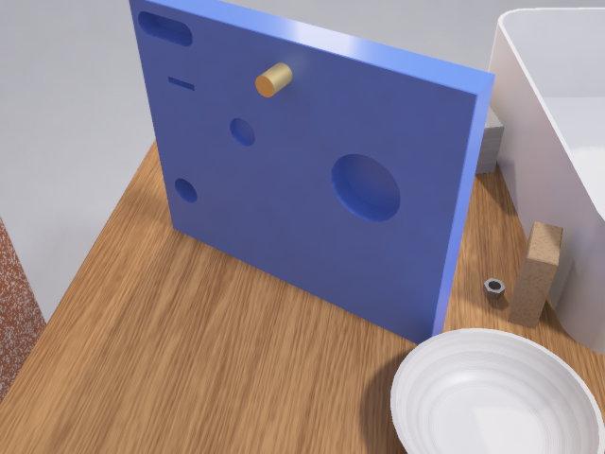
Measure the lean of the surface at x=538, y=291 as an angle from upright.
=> approximately 0 deg
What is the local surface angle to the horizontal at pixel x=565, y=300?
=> approximately 90 deg
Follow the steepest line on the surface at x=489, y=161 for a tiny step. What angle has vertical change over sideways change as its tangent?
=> approximately 90 deg
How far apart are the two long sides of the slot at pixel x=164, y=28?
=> approximately 15 mm
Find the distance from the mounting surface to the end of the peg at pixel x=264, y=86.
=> approximately 17 mm
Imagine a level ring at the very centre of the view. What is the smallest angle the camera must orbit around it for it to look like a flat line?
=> approximately 41 deg
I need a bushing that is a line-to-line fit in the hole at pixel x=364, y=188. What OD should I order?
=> approximately 45 mm
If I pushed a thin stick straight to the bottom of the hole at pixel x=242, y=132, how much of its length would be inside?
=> approximately 5 mm
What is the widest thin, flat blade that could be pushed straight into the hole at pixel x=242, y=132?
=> approximately 19 mm
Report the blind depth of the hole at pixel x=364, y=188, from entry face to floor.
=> approximately 15 mm
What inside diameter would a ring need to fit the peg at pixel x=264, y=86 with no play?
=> approximately 12 mm
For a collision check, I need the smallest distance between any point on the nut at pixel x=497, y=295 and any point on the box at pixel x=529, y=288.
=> approximately 6 mm
